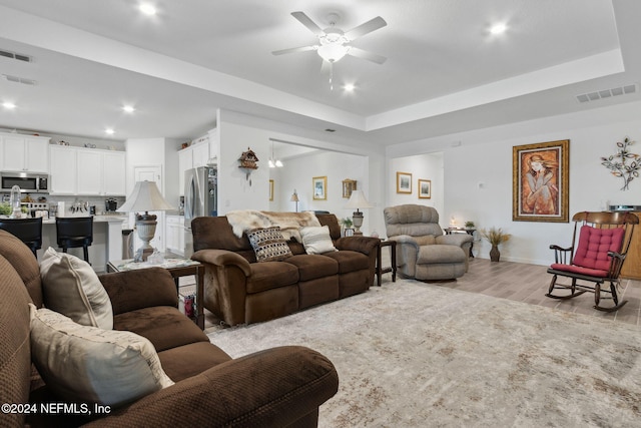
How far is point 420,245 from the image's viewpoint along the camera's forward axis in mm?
4762

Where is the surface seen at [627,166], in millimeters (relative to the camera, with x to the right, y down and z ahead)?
(4652, -713, 4859)

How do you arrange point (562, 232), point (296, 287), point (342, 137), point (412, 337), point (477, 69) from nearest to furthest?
point (412, 337)
point (296, 287)
point (477, 69)
point (562, 232)
point (342, 137)

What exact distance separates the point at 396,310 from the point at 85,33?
13.8 feet

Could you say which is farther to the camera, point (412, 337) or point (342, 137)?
point (342, 137)

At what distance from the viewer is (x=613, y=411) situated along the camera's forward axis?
5.53ft

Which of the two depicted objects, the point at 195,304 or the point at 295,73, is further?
the point at 295,73

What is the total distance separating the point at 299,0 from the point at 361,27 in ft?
2.00

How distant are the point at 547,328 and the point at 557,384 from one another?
1.00 m

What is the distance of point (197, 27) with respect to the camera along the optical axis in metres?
3.17

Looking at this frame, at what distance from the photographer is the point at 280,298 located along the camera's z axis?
3.02 metres

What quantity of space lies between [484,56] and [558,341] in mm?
3112

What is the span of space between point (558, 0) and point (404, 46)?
137 cm

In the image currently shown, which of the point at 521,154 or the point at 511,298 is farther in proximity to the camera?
the point at 521,154

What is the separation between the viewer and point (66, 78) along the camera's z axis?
3783 mm

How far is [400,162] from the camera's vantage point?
8438mm

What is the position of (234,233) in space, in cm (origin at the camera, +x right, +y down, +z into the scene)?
(-90, 20, 337)

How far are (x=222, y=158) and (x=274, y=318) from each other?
279 cm

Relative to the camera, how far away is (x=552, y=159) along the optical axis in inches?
219

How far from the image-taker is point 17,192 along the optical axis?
420cm

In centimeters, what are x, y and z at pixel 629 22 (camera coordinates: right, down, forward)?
(261, -162, 271)

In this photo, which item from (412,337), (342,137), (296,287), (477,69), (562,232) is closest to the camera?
(412,337)

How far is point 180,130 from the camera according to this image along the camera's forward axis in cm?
648
